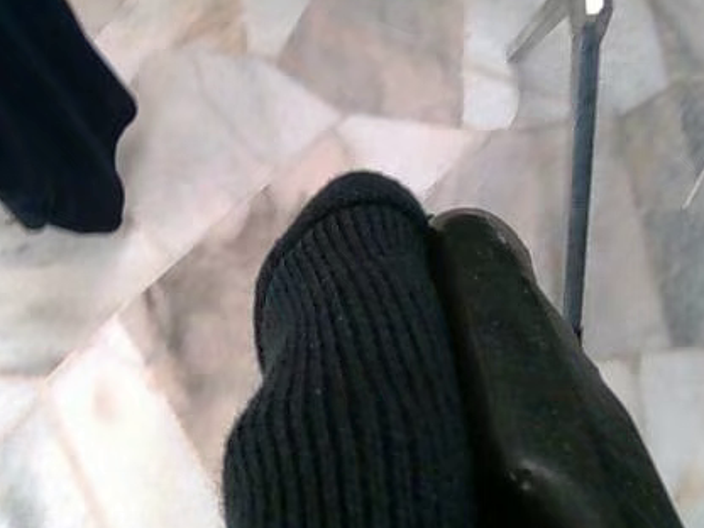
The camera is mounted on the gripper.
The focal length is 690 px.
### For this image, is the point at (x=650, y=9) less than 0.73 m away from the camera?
No.

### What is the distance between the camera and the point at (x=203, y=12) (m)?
1.043 m.

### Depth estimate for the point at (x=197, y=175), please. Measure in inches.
35.8 in.

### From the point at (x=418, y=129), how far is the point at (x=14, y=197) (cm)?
51.1 cm.

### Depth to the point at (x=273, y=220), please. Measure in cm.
86.8 cm.

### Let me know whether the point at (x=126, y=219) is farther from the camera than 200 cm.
No.

